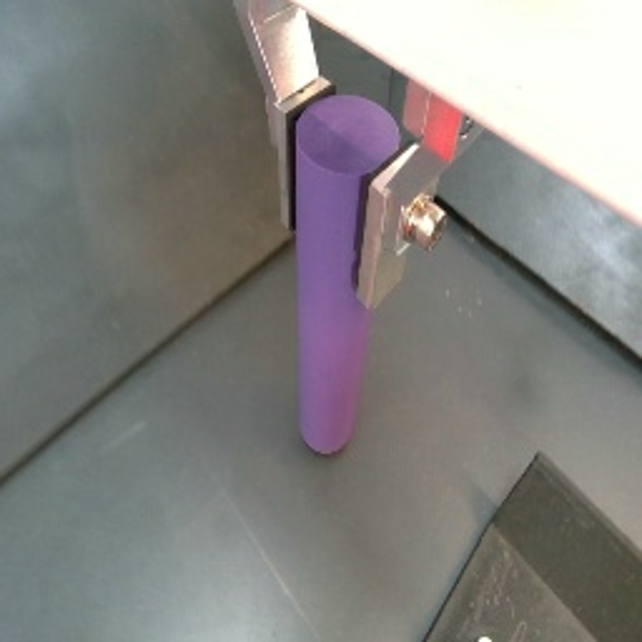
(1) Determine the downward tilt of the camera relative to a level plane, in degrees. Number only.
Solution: 53
